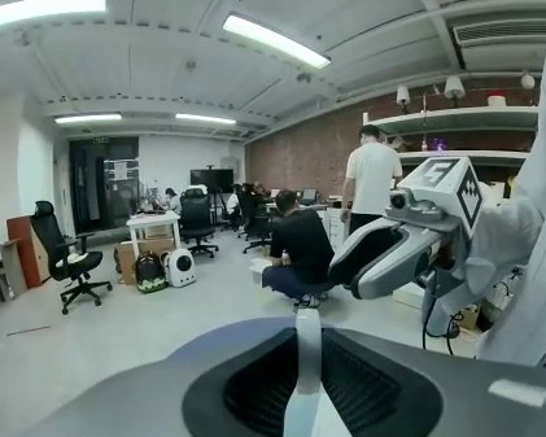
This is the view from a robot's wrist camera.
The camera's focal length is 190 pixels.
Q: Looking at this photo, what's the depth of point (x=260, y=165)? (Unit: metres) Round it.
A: 5.26 m.
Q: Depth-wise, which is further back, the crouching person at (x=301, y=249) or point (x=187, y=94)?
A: Point (x=187, y=94).
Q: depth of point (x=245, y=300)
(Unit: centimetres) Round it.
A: 180 cm.
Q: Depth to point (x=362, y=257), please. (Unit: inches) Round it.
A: 8 in.
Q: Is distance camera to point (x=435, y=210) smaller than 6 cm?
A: No.
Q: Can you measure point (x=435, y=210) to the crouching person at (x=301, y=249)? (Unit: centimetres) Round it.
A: 133 cm.
